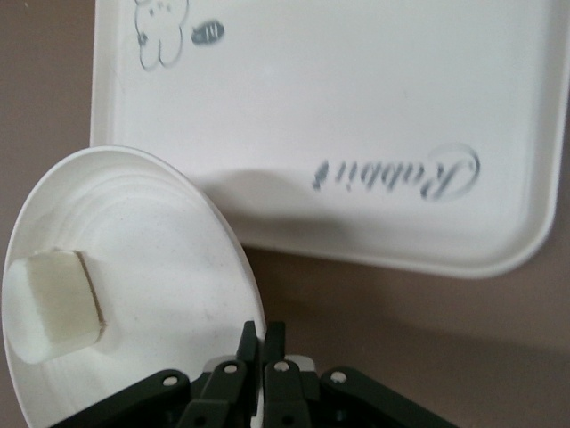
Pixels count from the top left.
**For this image, is point <447, 143> less than 9 inches away from the camera?**
yes

**does point <100, 403> sit further than 2 inches away from the lens**
yes

**Where along the depth axis is point <375, 216>, counting from the camera in inches?**
7.4

**Next, the distance between point <447, 143> and point <100, 403>. (Unit: inches)**
7.0

**Does point <51, 336> appear deeper in the image than point <303, 415>?**
yes

**What's the z-distance of point <213, 305> from the camera in inches?**
7.1

**Estimate how far from the lens point <102, 125> is. (Unit: inches)**
11.1

**I need the actual distance from point <51, 336> to point <375, 216>, not the on-screen one. (Unit: inches)**
7.5

